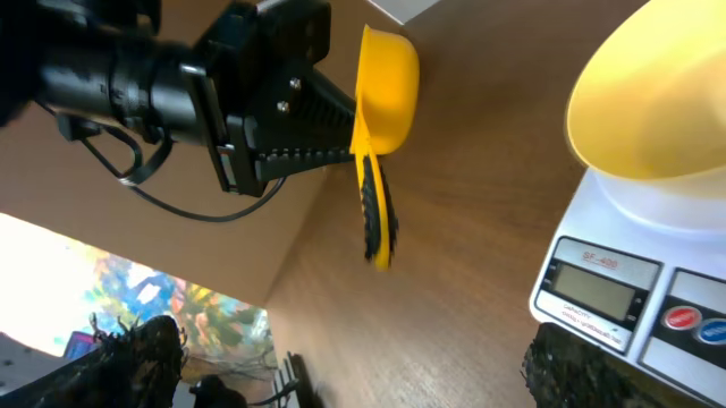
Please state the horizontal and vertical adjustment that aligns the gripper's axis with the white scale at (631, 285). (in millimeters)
Move the gripper 156 millimeters to the right and 59 millimeters down.
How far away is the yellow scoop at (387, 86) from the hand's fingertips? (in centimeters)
Roughly 11.9 centimeters.
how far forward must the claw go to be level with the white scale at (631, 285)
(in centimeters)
10.1 centimeters along the approach axis.
